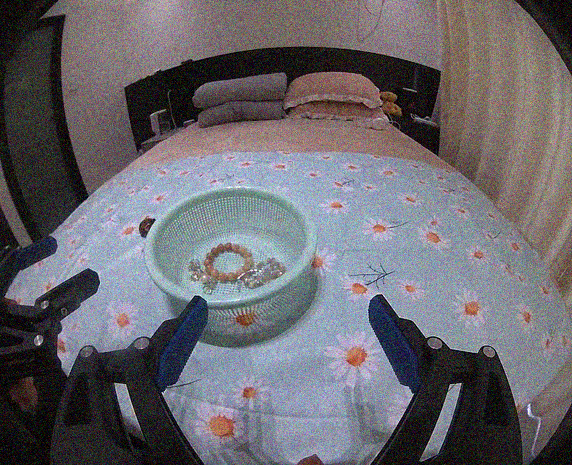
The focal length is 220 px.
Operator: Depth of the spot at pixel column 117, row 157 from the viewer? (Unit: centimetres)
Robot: 160.6
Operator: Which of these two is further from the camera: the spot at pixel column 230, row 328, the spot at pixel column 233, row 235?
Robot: spot at pixel column 233, row 235
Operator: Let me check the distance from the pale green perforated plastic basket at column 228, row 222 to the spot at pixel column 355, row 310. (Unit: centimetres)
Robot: 23.5
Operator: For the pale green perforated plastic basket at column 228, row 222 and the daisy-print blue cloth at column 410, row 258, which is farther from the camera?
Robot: pale green perforated plastic basket
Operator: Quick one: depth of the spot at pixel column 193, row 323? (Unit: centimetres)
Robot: 9.3
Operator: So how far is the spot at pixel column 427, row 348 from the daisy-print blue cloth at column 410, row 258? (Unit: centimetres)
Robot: 27.9
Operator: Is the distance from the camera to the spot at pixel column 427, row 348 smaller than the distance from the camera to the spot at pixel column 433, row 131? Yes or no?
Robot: Yes
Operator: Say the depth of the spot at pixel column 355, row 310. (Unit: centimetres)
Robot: 24.6
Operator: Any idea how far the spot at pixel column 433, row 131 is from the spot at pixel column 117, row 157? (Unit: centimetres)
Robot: 284.4
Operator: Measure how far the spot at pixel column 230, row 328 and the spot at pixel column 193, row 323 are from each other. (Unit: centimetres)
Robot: 15.6
